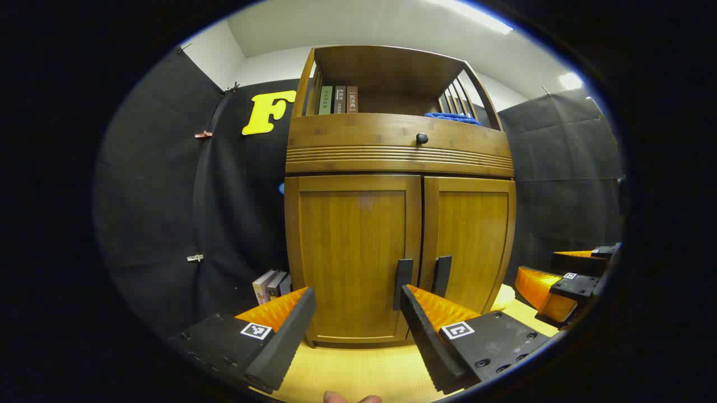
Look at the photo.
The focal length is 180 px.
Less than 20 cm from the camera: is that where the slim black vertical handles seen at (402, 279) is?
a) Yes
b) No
b) No
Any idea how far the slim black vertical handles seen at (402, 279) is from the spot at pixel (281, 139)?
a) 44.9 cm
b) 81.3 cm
b) 81.3 cm
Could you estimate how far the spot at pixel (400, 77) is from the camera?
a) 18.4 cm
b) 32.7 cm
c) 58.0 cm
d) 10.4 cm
c) 58.0 cm
